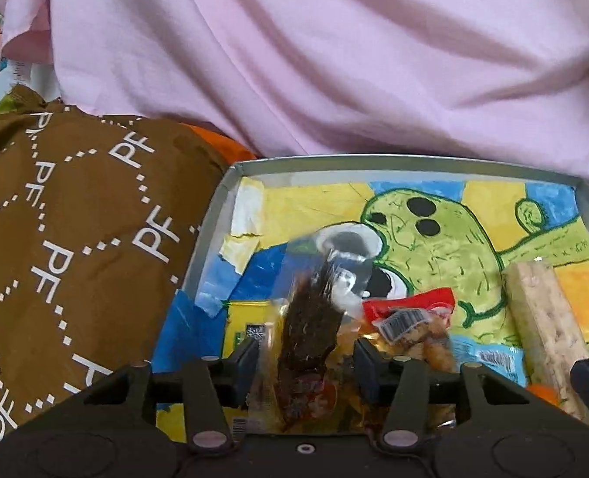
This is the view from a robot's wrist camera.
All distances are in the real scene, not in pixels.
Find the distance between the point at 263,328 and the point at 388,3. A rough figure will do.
approximately 30 centimetres
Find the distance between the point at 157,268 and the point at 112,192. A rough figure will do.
approximately 6 centimetres
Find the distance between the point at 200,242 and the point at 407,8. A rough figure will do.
approximately 28 centimetres
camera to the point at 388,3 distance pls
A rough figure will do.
approximately 24 centimetres
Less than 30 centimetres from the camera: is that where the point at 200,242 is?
yep
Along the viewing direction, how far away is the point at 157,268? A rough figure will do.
approximately 18 centimetres
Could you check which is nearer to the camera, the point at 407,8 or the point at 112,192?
the point at 112,192
